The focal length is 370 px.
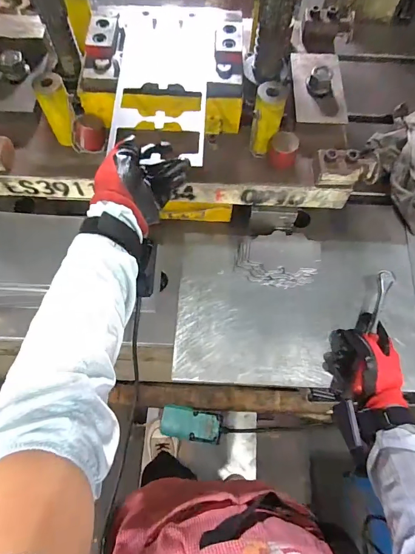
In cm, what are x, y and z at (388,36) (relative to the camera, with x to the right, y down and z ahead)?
(45.5, -60.3, 95.8)

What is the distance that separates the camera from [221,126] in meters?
0.586

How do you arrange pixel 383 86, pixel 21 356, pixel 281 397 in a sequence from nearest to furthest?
pixel 21 356 < pixel 383 86 < pixel 281 397

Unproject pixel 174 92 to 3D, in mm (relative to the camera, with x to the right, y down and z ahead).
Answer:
(-45, -253, 526)

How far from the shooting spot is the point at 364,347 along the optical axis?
524 millimetres

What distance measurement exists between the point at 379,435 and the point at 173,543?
280mm

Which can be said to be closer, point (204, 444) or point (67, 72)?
point (67, 72)

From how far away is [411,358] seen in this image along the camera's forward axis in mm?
593

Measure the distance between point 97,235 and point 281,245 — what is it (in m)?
0.333

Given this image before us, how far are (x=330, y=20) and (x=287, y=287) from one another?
472mm

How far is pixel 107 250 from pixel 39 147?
311 mm

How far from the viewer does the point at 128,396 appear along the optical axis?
1.272m

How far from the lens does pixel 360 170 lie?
545 mm

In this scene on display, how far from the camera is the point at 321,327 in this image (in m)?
0.617

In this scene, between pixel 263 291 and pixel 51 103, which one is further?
pixel 263 291

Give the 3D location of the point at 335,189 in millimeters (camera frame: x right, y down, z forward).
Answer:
(195, -133, 572)

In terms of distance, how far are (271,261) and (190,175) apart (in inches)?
7.46

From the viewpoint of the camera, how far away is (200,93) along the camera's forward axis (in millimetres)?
520

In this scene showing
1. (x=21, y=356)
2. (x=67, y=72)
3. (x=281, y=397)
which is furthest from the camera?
(x=281, y=397)

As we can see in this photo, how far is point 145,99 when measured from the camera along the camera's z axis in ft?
1.809

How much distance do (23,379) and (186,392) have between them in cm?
104.2

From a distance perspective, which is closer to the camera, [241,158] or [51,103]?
[51,103]

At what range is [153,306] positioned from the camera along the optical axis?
61.8cm
